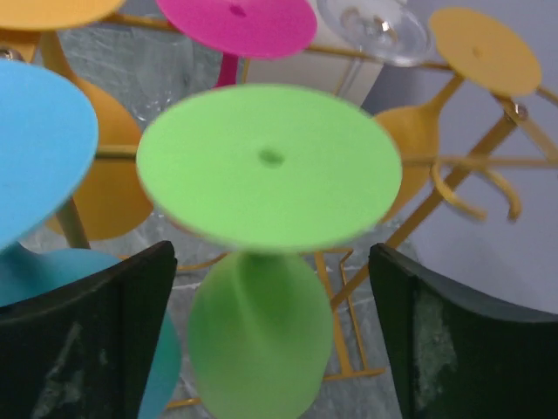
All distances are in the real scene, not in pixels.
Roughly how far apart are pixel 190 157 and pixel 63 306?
0.05 m

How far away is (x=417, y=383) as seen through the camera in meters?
0.10

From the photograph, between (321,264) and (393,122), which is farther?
(321,264)

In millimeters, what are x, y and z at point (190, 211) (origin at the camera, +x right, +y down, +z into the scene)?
(-23, 1, 83)

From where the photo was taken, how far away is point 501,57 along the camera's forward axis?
0.669ft

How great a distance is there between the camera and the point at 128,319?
0.340 feet

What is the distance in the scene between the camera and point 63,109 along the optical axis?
0.09 metres

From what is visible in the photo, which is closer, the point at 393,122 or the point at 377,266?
the point at 377,266

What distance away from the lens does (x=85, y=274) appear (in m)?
0.13

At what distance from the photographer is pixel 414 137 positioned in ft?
0.83

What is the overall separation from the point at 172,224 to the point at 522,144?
17.06 inches

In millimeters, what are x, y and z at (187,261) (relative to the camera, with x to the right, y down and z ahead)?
(-123, 69, 433)

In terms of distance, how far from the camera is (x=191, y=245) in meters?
0.45

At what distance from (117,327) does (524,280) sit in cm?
43.8

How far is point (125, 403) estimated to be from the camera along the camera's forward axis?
103mm

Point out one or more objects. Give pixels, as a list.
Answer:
- green wine glass (268, 167)
- wine glass rack (488, 161)
- blue glass (39, 140)

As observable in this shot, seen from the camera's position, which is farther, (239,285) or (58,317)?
(239,285)

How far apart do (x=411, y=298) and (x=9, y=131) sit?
0.12 m
